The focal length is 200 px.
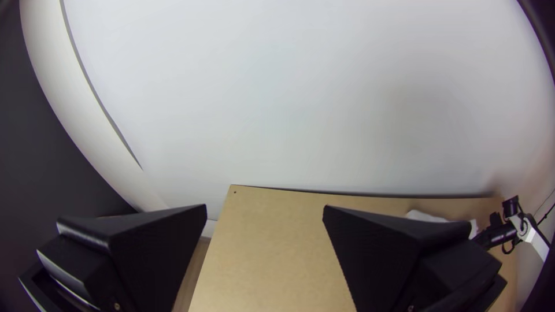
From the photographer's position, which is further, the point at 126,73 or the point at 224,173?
the point at 224,173

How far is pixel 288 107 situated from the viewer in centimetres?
38.4

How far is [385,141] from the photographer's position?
0.393 meters

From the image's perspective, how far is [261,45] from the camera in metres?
0.297

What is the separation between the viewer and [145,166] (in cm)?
66.5

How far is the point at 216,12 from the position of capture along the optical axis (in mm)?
257

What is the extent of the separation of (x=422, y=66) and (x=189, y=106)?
1.593ft

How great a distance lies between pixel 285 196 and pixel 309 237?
0.467ft

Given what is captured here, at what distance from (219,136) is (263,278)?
1.201 feet

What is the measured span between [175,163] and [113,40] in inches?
16.84

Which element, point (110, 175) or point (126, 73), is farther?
point (110, 175)

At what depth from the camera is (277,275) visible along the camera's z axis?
0.422 meters

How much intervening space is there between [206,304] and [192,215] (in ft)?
1.489

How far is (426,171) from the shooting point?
1.420 feet

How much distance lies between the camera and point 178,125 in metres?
0.476

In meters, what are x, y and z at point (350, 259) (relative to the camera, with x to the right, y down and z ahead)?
(0.038, 0.045, 0.075)

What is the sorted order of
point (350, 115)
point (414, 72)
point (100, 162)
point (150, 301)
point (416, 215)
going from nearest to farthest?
point (150, 301), point (414, 72), point (350, 115), point (416, 215), point (100, 162)

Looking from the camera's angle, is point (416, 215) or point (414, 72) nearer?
point (414, 72)

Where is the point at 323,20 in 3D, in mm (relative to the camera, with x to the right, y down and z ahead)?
(89, -209, 241)

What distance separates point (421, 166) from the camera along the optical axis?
1.386ft

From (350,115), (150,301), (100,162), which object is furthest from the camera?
(100,162)

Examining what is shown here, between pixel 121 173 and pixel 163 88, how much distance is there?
639 mm

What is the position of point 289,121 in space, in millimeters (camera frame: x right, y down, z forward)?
(52, -76, 410)
